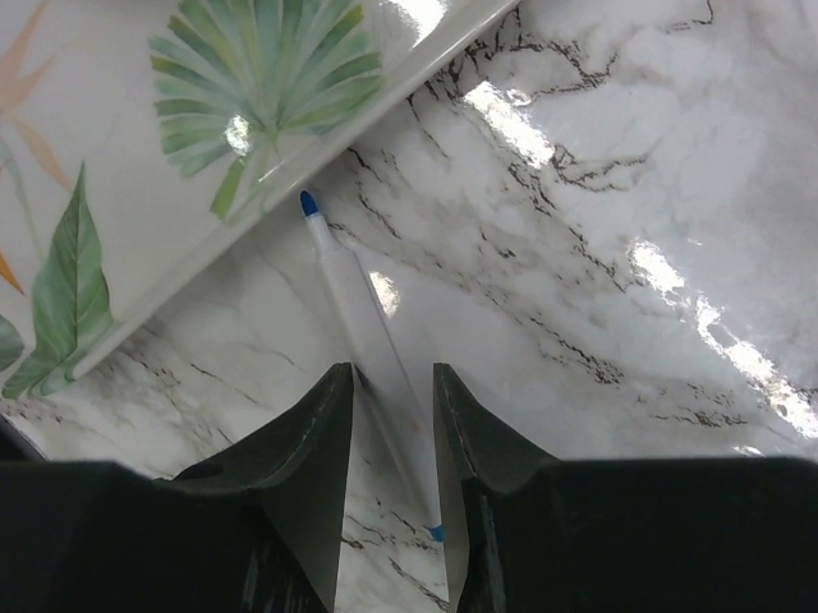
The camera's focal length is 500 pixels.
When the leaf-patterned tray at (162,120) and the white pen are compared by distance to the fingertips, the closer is the white pen.
